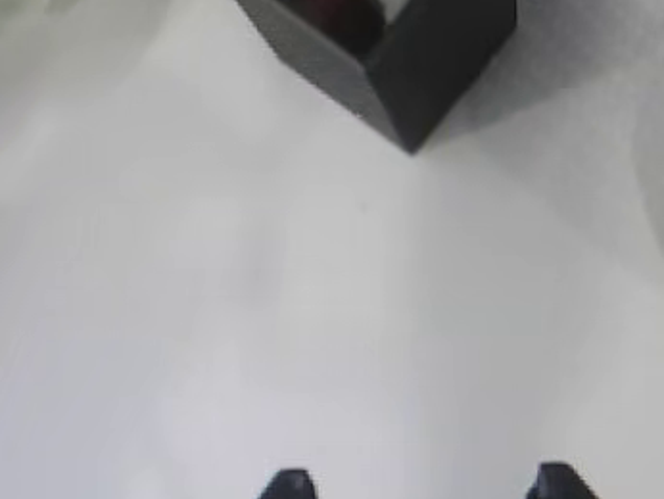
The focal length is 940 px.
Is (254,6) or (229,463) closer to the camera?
(254,6)

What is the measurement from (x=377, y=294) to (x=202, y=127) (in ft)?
0.337

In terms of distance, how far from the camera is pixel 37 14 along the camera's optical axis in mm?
429

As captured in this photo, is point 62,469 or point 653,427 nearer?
point 653,427

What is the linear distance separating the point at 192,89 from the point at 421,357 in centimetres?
14.9

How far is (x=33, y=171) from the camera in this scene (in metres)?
0.417

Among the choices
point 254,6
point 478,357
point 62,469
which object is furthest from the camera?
point 62,469

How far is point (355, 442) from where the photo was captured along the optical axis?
367mm

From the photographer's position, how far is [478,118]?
376 mm

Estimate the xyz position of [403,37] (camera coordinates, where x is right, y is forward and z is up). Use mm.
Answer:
(23, 295, 66)

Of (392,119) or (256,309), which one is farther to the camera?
(256,309)

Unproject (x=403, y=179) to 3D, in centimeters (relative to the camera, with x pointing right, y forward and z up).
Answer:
(2.9, 37.9, 2.8)

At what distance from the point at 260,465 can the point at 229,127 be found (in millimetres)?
139

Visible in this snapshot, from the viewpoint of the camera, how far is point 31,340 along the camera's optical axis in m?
0.405

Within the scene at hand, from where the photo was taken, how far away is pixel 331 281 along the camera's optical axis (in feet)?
1.245

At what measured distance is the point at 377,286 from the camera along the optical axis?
14.76 inches

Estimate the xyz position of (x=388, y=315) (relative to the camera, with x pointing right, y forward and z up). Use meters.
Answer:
(0.022, 0.372, -0.026)

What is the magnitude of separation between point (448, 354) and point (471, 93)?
105mm

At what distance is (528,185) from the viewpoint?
367 mm

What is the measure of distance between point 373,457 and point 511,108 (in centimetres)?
14.9

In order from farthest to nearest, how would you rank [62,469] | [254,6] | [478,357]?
[62,469] > [478,357] > [254,6]

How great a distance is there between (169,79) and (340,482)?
18.2 centimetres

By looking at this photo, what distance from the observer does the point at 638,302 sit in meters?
0.350
